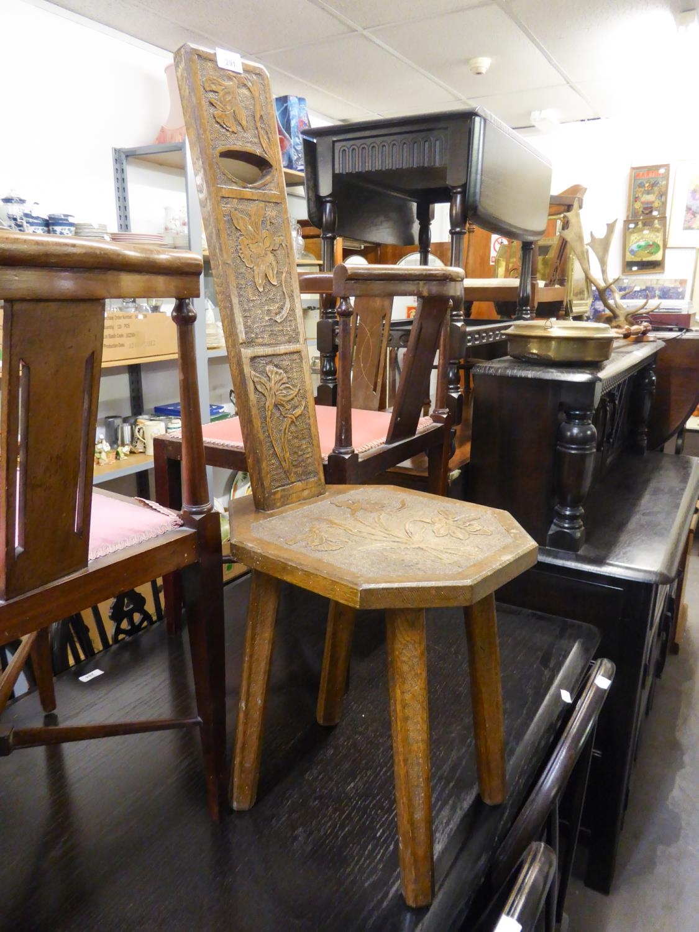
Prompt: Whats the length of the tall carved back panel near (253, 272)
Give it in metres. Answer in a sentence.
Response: Based on the photo, the length of the tall carved back panel near (253, 272) is estimated at 0.58 meters.

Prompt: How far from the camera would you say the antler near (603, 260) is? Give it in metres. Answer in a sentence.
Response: In camera coordinates, the antler near (603, 260) has a depth of 2.21 meters.

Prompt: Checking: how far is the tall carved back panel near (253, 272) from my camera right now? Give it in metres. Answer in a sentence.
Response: From the look of it, the tall carved back panel near (253, 272) is 1.02 meters from the camera.

